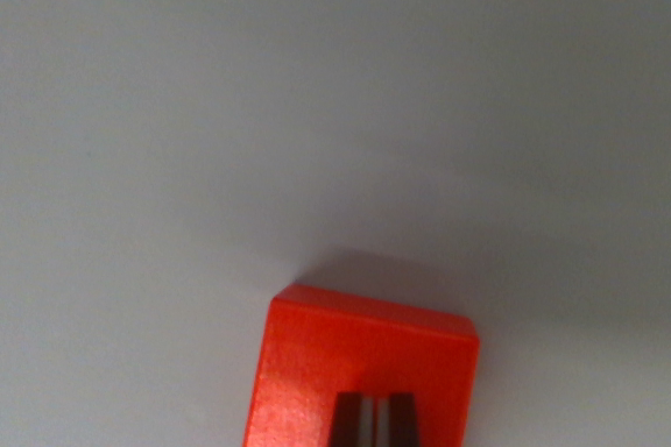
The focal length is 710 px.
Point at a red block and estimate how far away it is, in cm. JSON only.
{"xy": [330, 342], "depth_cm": 14.5}
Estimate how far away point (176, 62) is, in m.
0.170
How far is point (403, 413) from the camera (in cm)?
13.6
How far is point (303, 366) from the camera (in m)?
0.145
